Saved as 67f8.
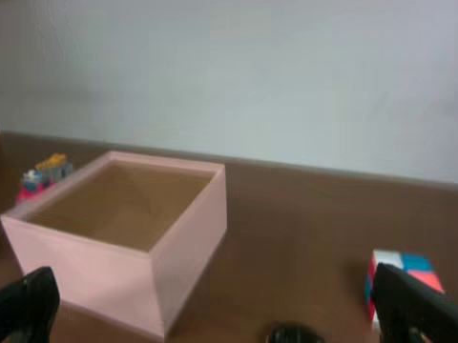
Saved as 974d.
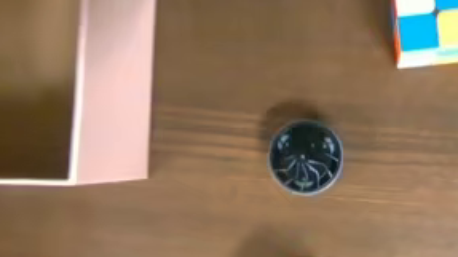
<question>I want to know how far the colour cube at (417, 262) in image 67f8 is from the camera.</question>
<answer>The depth is 0.316 metres.</answer>
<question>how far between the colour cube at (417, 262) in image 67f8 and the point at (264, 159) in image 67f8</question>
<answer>0.392 metres or so.</answer>
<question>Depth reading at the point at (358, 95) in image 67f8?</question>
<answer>Looks like 0.559 metres.</answer>
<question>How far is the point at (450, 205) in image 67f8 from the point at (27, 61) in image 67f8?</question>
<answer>Straight line: 1.001 metres.</answer>
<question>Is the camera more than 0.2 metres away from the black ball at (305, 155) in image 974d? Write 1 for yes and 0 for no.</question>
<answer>1</answer>
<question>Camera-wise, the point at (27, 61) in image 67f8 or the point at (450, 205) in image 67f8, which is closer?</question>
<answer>I'd say the point at (450, 205) in image 67f8.</answer>
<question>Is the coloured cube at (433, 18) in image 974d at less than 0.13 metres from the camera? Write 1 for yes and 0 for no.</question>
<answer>0</answer>
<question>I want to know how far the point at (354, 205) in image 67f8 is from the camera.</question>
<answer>0.505 metres.</answer>
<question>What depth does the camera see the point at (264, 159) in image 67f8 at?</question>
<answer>Roughly 0.674 metres from the viewpoint.</answer>
